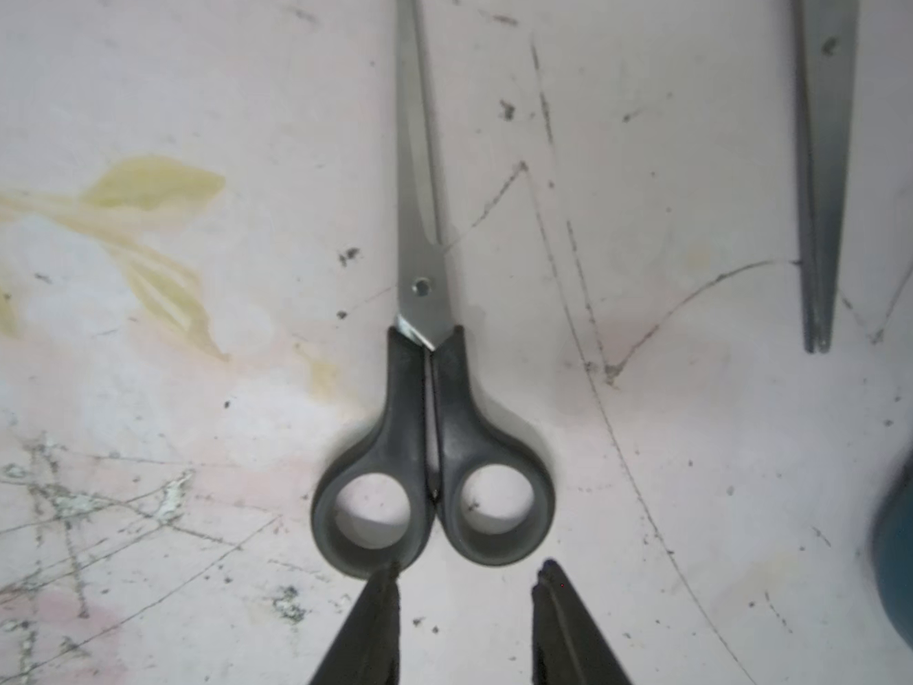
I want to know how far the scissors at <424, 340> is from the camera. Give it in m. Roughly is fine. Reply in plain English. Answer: About 0.11 m.
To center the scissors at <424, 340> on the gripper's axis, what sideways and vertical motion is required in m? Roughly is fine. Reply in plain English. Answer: Go 0.01 m left and 0.04 m up.
